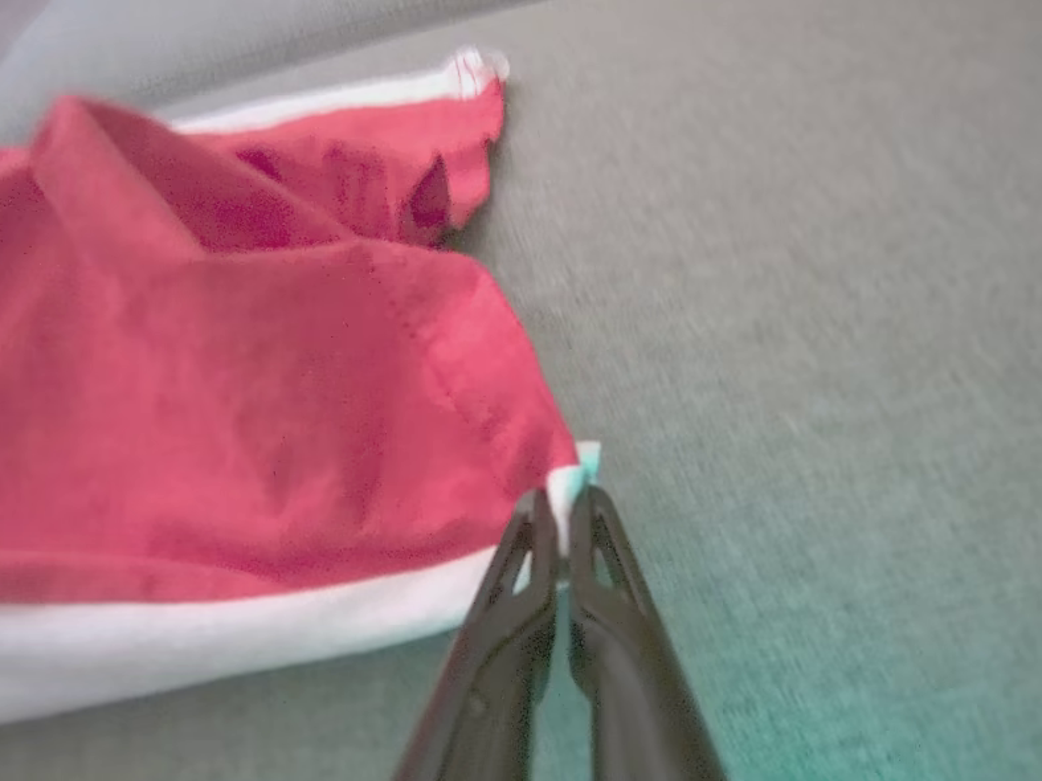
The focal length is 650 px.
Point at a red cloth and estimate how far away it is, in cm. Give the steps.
Pixel: (109, 377)
Edges: (125, 111), (142, 600)
Apparent size = sqrt((142 - 125)**2 + (600 - 111)**2) = 489 px
Real size ~ 8.7 cm
Depth = focal length * real size / apparent size = 650 * 8.7 / 489 = 11.6 cm
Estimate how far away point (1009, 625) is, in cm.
11.2
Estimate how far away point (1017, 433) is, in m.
0.13
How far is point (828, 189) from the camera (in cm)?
18.0
